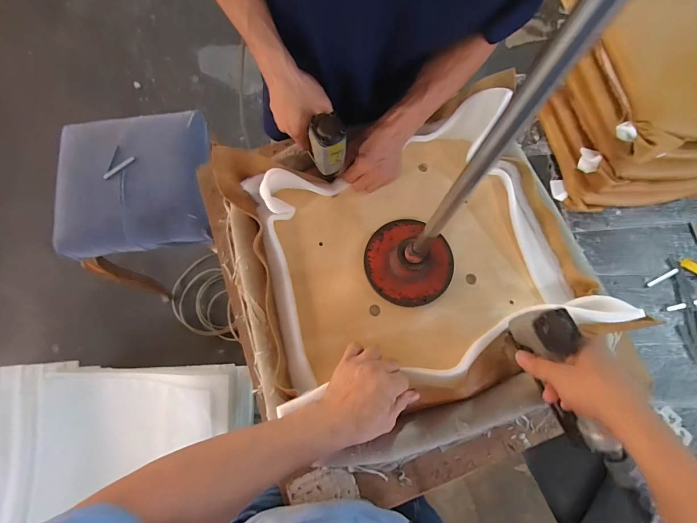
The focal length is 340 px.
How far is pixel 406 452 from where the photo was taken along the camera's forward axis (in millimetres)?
471

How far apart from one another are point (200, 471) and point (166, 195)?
2.916ft

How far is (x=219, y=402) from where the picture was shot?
3.299 ft

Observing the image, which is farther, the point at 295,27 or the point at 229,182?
the point at 229,182

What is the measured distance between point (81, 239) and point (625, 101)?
152.2 centimetres

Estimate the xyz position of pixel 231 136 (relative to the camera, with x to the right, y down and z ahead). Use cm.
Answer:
(-70.6, -75.1, 205.7)

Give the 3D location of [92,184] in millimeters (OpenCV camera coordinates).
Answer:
(-747, -225, 1000)

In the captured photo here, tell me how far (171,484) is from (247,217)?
377 mm

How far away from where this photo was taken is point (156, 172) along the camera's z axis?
40.50 inches

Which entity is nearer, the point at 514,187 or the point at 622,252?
the point at 514,187

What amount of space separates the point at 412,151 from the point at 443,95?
10.2 centimetres

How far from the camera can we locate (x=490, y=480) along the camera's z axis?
3.970 feet

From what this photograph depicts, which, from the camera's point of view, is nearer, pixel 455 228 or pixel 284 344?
pixel 284 344

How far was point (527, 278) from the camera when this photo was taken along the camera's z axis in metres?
0.58

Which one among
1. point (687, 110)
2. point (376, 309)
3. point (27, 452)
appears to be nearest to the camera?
point (376, 309)

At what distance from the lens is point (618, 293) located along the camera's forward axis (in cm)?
92.9

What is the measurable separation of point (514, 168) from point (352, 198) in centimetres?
28.5

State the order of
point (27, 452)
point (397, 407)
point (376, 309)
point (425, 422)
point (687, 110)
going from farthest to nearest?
point (27, 452), point (687, 110), point (376, 309), point (425, 422), point (397, 407)

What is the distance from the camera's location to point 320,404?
426mm

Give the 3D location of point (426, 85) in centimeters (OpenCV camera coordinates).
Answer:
(12.1, -27.4, 53.2)

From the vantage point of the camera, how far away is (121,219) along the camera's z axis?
0.99 metres

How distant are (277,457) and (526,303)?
1.454 feet

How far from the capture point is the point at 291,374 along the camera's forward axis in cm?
50.3
